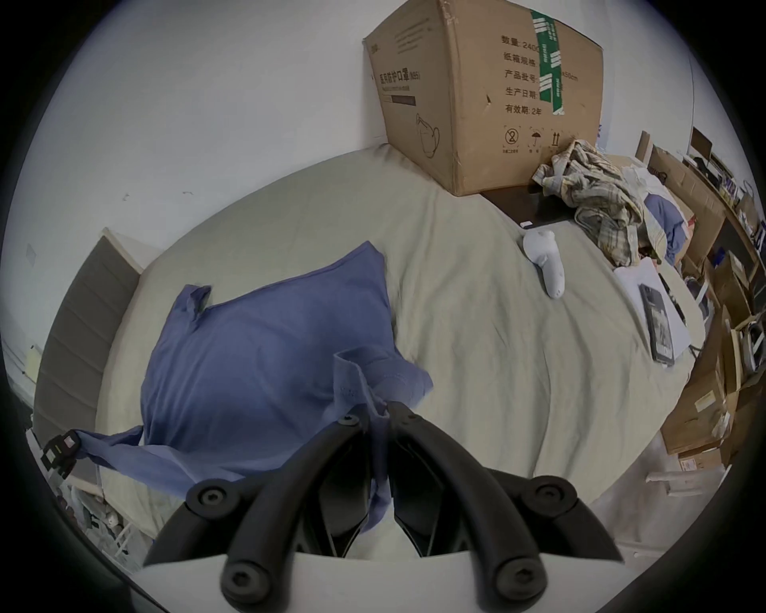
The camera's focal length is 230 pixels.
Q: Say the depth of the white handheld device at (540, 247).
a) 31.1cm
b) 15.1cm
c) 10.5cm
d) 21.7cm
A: a
